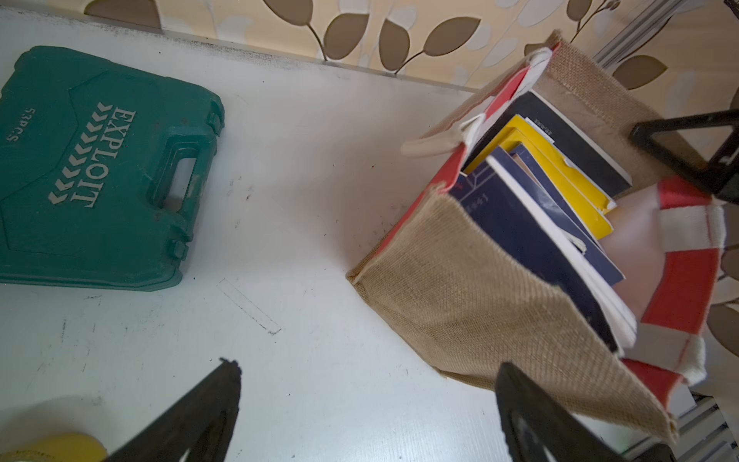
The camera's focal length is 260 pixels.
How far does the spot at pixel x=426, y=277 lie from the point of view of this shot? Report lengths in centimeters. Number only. 19.2
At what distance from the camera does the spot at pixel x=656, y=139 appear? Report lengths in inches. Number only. 9.9
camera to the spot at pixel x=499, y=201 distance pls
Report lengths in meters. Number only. 0.194
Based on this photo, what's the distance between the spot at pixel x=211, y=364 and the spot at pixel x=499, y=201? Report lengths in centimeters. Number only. 32.3
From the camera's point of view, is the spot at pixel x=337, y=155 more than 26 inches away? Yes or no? no
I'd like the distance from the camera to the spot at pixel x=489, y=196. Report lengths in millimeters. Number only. 198
